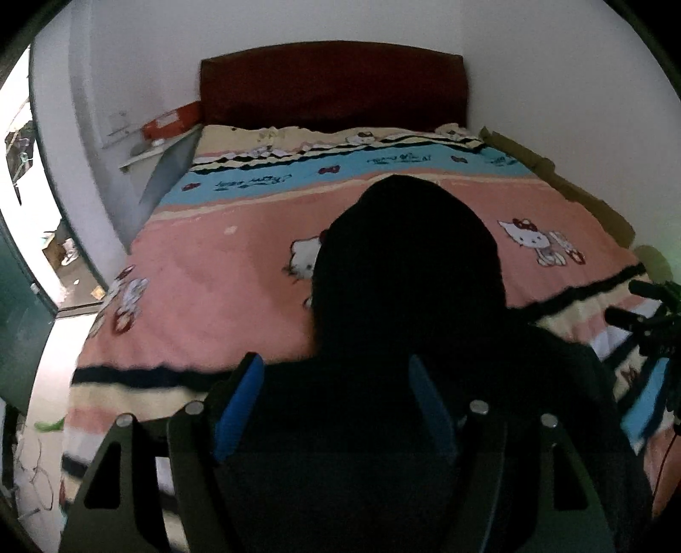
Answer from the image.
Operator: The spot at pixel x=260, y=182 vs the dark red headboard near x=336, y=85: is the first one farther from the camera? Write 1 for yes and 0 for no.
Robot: 0
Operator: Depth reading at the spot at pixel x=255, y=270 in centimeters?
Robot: About 45.5 cm
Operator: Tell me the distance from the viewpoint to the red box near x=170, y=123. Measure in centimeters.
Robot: About 85.1 cm
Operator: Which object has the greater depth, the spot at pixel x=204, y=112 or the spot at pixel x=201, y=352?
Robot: The spot at pixel x=204, y=112
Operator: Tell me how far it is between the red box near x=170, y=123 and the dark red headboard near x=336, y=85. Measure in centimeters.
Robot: About 81.9 cm
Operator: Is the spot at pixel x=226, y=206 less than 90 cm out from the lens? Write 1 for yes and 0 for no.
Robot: 1
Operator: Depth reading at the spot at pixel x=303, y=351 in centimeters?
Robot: About 32.8 cm
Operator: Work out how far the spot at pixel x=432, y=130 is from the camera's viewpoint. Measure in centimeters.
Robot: About 122.5 cm
